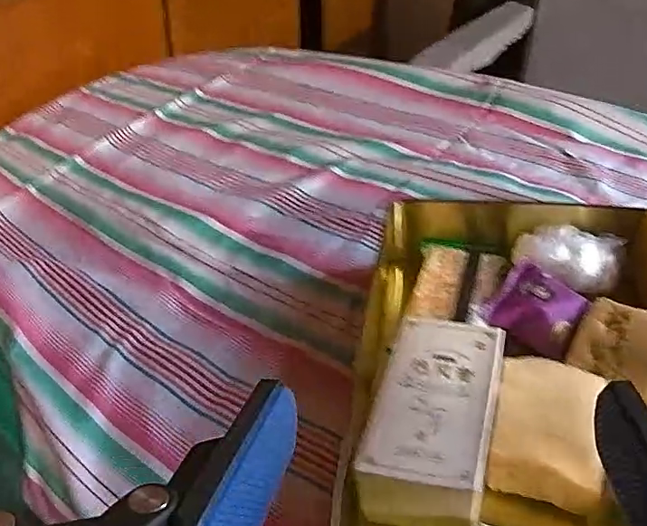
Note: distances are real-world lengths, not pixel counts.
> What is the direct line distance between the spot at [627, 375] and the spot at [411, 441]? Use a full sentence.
The spot at [627, 375] and the spot at [411, 441] are 0.13 metres apart.
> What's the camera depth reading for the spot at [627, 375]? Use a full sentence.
The spot at [627, 375] sits 0.26 metres from the camera.
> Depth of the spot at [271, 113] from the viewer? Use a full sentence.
From the viewpoint of this photo, the spot at [271, 113] is 0.59 metres away.
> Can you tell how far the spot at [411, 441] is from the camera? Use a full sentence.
The estimated depth of the spot at [411, 441] from the camera is 0.22 metres.
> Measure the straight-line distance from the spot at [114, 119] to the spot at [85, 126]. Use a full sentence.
As the crow flies, the spot at [114, 119] to the spot at [85, 126] is 0.04 metres.
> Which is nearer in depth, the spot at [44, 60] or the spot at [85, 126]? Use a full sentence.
Of the spot at [44, 60] and the spot at [85, 126], the lower depth value goes to the spot at [85, 126].
